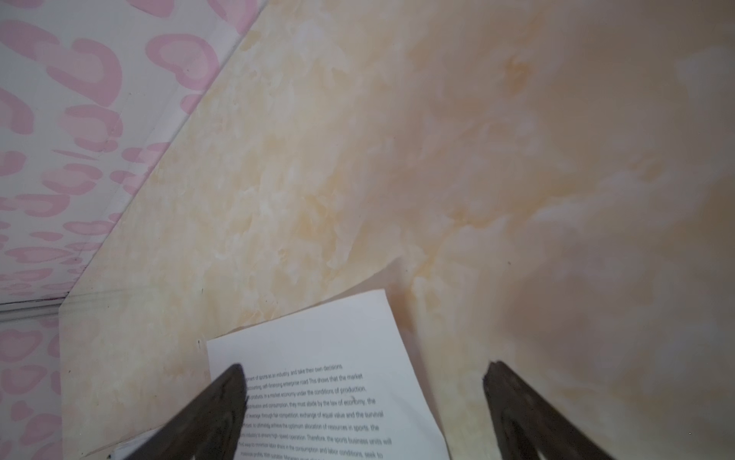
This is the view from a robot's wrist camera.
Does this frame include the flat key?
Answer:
No.
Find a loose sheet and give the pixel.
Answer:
[325, 342]
